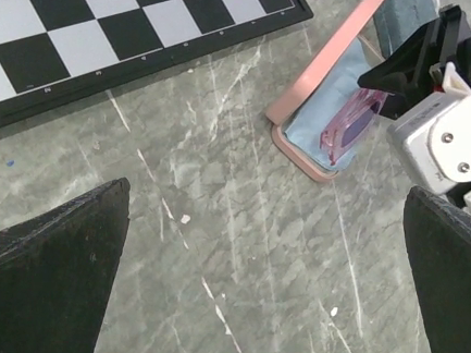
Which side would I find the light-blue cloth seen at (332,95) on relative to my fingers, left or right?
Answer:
Right.
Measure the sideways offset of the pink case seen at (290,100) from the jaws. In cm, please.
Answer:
0.9 centimeters right.
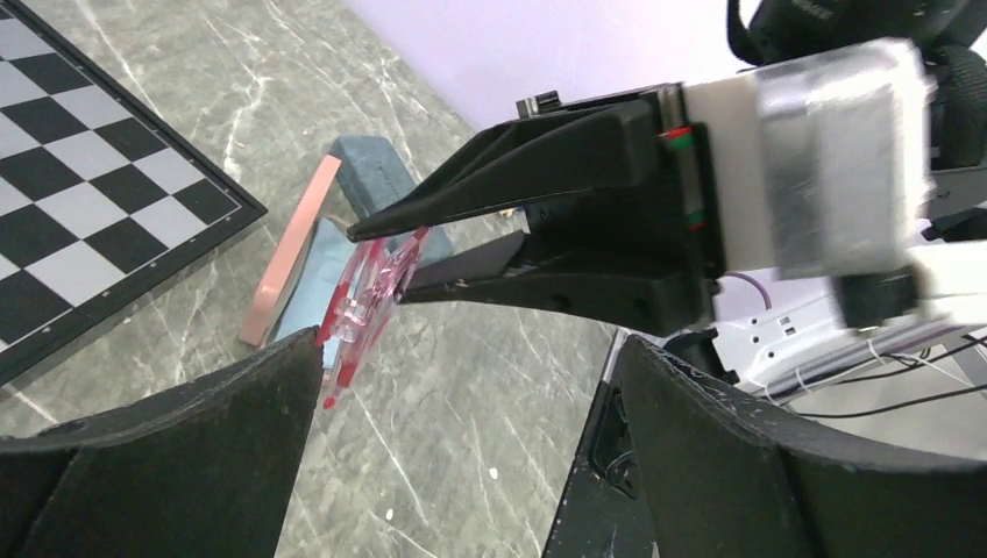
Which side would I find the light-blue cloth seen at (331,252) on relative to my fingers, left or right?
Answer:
Left.
